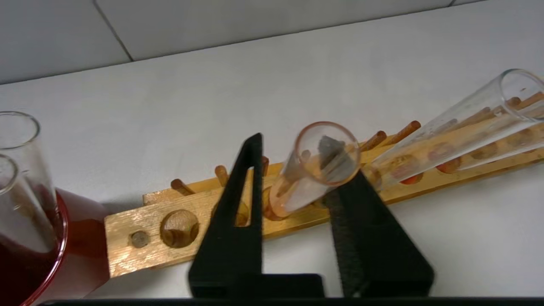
**Question:** What depth would a depth sensor at the camera report for the surface at column 530, row 279? Measure in inches.
**Answer:** Roughly 9.5 inches.

**Question:** Depth estimate for the dark red cup at pixel column 51, row 255, please. Measure in inches.
**Answer:** Depth: 6.2 inches.

**Question:** Kindly provide the distance between the dark red cup at pixel column 51, row 255 and the surface at column 530, row 279. Measure in inches.
**Answer:** Just about 14.6 inches.

**Question:** Estimate, in the real 3D scene, the distance from the surface at column 487, row 266 to the surface at column 201, row 82. Measure in inches.
**Answer:** Straight line: 13.1 inches.

**Question:** What's the camera's distance to the surface at column 487, row 266? Measure in inches.
**Answer:** Around 9.6 inches.

**Question:** What's the camera depth reading for the surface at column 421, row 27? Measure in inches.
**Answer:** It's 13.8 inches away.

